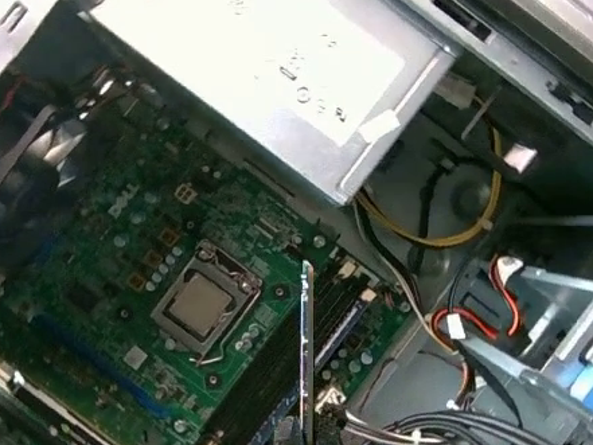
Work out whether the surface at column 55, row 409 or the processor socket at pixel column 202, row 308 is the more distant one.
The processor socket at pixel column 202, row 308 sits farther back.
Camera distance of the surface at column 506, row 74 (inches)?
About 8.4 in.
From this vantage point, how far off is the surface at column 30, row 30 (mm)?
Around 201 mm.
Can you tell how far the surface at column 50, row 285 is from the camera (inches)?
13.9 in.
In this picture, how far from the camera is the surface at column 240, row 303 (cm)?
The depth is 35.4 cm.
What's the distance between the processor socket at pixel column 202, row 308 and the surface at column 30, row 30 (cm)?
Estimated: 20.5 cm.
